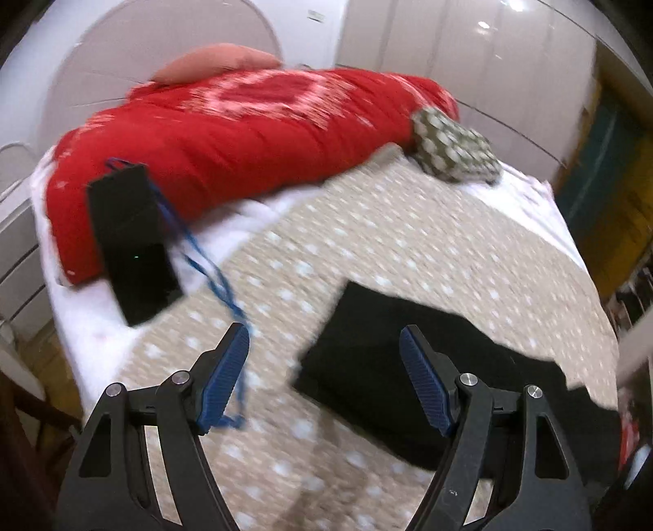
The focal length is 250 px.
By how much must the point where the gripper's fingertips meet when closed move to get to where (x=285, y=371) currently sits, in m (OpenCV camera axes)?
(-0.032, 0.054, 0.072)

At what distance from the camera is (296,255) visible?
0.29 m

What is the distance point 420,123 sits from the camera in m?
0.56

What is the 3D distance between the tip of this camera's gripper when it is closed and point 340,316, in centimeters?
9.4

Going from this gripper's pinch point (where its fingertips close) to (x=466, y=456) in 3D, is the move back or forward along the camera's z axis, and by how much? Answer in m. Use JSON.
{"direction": "back", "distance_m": 0.090}

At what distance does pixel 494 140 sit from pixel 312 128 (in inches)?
76.54

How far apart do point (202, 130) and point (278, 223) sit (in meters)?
0.16

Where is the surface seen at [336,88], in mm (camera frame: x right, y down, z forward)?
(32, -414, 473)

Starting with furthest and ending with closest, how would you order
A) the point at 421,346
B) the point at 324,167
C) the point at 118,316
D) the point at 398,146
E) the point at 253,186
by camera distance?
the point at 398,146
the point at 324,167
the point at 253,186
the point at 118,316
the point at 421,346

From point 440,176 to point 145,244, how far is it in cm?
65.0

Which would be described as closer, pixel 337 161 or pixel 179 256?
pixel 179 256

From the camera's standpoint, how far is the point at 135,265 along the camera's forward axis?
0.20 meters

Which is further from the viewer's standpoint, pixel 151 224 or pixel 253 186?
pixel 253 186

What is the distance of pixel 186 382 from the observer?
0.229 ft

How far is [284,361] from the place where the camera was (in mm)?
209

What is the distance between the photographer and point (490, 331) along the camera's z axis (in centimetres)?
26.3

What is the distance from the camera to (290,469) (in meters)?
0.14

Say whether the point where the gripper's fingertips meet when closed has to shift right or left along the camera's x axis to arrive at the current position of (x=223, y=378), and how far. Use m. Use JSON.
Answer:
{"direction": "left", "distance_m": 0.037}

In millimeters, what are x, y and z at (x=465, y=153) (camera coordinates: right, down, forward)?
(397, -318, 567)

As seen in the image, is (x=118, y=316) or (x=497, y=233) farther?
(x=497, y=233)

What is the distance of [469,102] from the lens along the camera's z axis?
1422 mm

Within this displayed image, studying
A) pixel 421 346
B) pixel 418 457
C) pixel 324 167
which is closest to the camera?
pixel 421 346

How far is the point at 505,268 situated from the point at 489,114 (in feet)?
6.12

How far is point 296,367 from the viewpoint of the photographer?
0.680 ft

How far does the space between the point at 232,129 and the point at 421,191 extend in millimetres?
392

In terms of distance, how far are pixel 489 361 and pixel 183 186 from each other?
14.93 inches

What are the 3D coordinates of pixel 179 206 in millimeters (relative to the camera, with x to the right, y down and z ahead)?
(-168, -72, 255)
